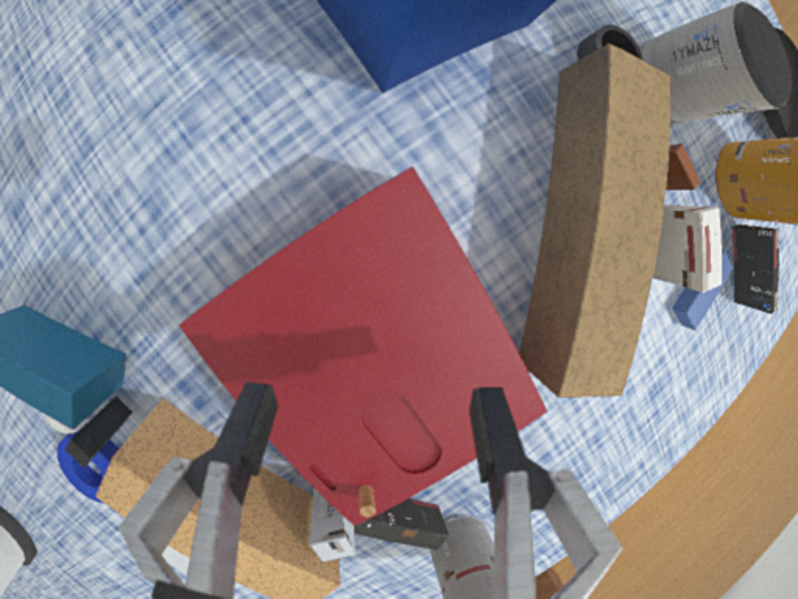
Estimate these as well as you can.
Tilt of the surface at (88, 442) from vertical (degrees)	1
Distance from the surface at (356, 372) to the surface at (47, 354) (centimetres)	20
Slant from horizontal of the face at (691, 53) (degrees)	90
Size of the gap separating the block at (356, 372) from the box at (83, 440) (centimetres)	11
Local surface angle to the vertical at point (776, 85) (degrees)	89
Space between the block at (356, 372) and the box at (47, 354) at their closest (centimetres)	8
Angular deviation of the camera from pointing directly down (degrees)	15
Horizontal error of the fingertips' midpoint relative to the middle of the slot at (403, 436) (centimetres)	5
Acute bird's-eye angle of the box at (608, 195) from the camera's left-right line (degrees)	82
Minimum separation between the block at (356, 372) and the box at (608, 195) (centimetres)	1
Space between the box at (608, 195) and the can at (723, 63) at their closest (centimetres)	3
